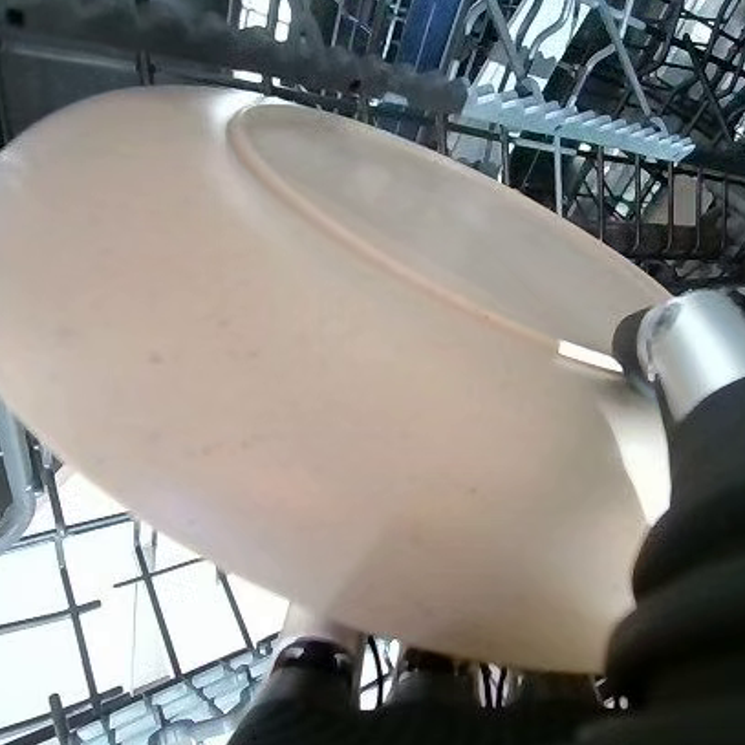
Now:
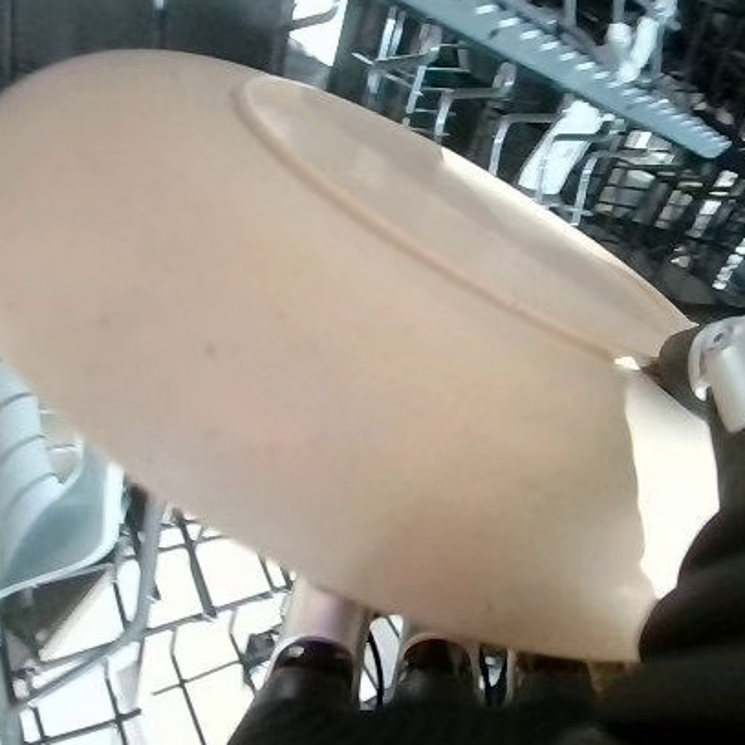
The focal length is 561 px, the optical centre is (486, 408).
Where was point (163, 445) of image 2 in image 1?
moved
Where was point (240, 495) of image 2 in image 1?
moved
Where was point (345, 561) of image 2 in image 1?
moved
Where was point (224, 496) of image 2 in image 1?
moved
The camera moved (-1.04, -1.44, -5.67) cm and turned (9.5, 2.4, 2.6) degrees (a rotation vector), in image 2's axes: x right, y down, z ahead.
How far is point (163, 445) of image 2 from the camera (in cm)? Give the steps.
Same point in image 1: it moved, so can't triangulate
Estimated depth ~ 7.1 cm
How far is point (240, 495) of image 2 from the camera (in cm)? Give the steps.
Same point in image 1: it moved, so can't triangulate
Estimated depth ~ 7.2 cm
